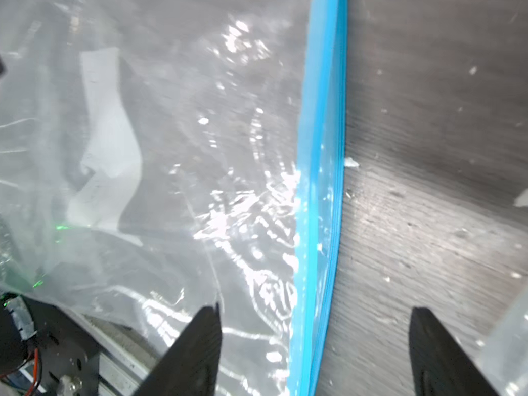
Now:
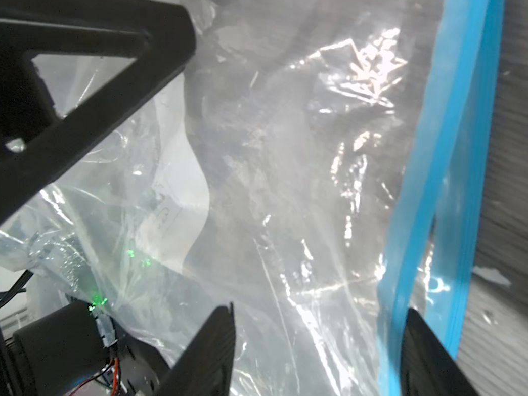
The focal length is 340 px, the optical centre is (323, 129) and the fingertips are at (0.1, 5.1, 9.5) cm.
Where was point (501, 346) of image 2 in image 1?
[359, 211]
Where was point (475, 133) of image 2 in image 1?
[337, 67]
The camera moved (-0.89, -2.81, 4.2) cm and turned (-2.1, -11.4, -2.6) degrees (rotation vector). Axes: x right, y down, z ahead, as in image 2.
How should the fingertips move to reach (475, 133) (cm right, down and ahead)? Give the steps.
In image 1: (337, 67)
Lens distortion: small, but non-square pixels can throw off triangulation
Depth by eye ≈ 9.8 cm
Right of the camera = (x - centre x) * depth / focal length = (475 - 323) * 9.8 / 340 = 4.4 cm
Down from the camera = (y - centre y) * depth / focal length = (133 - 129) * 9.8 / 340 = 0.1 cm
From the fingertips = (right, down, depth) - fingertips = (4.4, 0.1, 9.8) - (0.1, 5.1, 9.5) = (4.3, -5.0, 0.3) cm
Between the fingers? no
